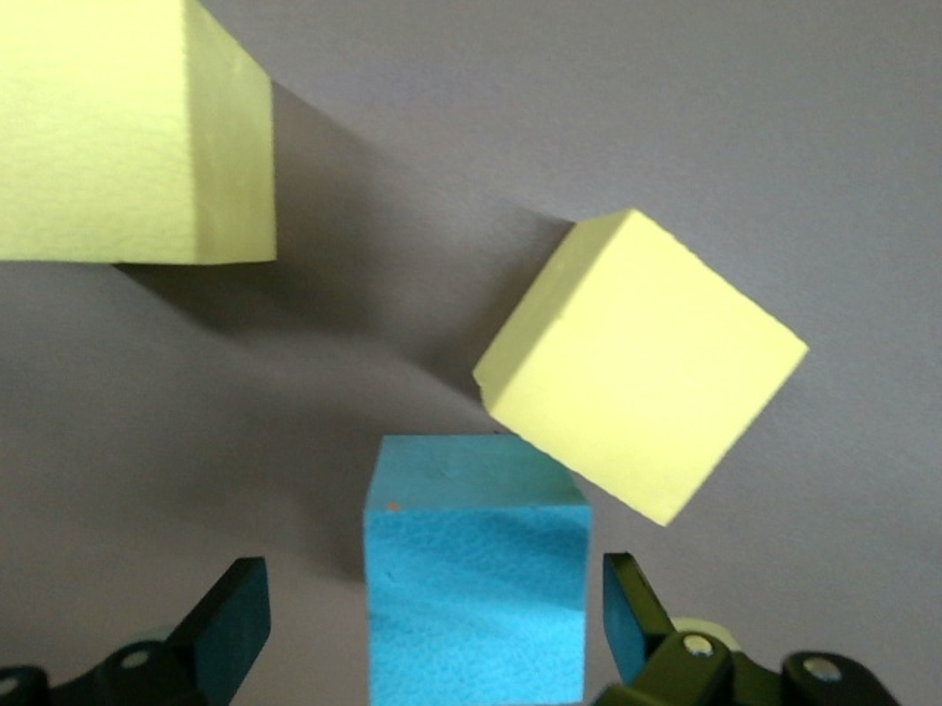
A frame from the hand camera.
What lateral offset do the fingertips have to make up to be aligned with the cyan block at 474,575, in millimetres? Close to 11 mm to the right.
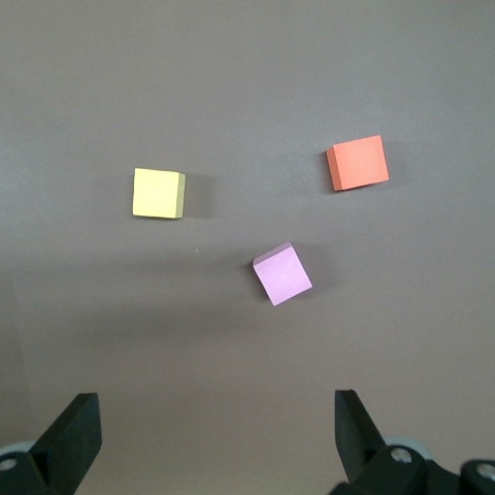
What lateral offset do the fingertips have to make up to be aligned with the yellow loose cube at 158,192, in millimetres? Close to 100 mm to the left.
